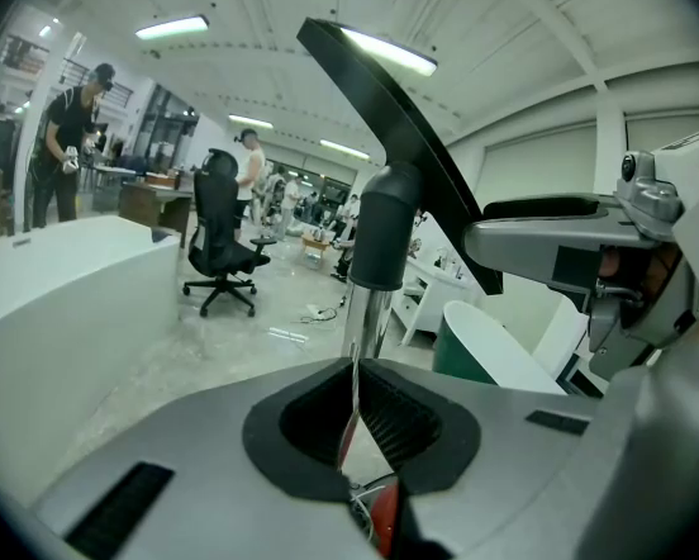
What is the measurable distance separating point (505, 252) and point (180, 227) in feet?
9.528

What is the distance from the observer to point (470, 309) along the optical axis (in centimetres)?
129.5

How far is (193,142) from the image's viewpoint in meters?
3.391

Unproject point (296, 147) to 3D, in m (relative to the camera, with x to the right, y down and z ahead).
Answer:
(-1.357, -3.333, 4.116)

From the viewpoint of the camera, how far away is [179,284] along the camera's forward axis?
1.402m

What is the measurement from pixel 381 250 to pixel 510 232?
74mm

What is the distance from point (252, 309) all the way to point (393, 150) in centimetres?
161.8

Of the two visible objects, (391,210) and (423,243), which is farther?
(423,243)

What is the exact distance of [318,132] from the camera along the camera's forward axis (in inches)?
154.07

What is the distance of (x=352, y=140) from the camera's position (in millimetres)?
3885

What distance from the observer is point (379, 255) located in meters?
0.121

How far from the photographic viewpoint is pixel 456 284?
5.555ft

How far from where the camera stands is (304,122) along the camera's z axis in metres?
3.594

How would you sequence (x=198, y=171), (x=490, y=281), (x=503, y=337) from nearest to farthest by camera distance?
(x=490, y=281) → (x=198, y=171) → (x=503, y=337)

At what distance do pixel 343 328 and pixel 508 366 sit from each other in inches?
53.12

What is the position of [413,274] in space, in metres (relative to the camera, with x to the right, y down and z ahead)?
(0.697, -0.057, 2.021)

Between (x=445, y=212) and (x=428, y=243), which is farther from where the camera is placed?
(x=428, y=243)

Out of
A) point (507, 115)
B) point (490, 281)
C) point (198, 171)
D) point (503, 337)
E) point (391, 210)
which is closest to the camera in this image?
point (391, 210)

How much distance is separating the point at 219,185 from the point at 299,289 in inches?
57.69

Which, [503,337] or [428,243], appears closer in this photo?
[503,337]

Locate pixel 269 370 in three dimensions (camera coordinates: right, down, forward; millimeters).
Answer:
(-482, 550, 1062)

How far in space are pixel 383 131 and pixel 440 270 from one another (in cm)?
219.9

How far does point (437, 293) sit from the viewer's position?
1.721 metres
